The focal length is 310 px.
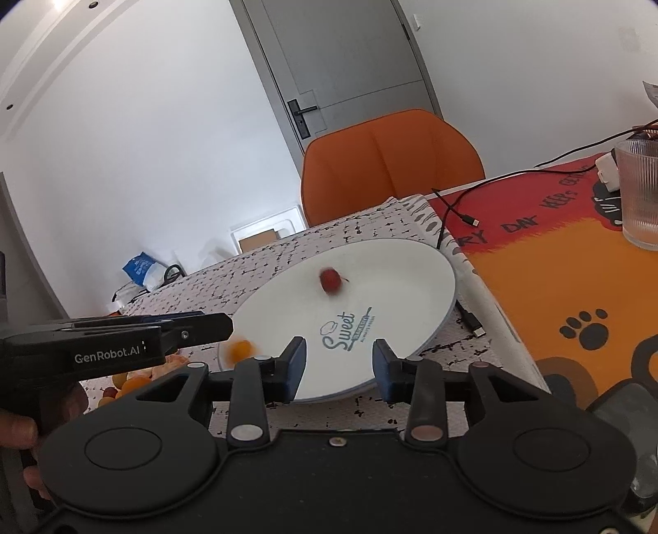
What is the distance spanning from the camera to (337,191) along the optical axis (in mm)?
752

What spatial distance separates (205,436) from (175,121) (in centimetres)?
201.7

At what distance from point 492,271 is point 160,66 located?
209.7cm

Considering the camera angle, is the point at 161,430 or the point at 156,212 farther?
the point at 156,212

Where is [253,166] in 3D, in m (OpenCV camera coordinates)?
(-0.494, -0.611, 1.682)

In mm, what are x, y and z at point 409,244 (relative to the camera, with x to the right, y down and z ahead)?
(69, -26, 289)

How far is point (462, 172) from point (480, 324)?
24.35 inches

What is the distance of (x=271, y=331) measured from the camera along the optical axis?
0.943 ft

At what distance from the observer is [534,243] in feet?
0.937

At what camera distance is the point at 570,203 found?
0.327 metres

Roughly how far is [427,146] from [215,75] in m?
1.419

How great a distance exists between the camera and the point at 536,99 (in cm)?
67.6

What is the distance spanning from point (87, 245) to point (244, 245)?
1.449m

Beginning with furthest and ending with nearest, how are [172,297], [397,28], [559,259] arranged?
1. [397,28]
2. [172,297]
3. [559,259]

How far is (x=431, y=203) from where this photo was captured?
0.461 m

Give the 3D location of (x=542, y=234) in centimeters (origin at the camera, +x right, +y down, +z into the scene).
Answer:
(23.4, -4.2, 29.4)

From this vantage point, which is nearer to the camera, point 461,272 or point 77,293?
point 461,272

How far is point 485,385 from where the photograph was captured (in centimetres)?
7.4

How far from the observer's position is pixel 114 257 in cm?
191.4

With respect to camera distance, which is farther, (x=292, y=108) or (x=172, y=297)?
(x=292, y=108)

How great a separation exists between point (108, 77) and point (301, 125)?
148.3 cm

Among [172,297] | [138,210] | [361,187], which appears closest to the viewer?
[172,297]

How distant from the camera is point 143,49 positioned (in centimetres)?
128.0
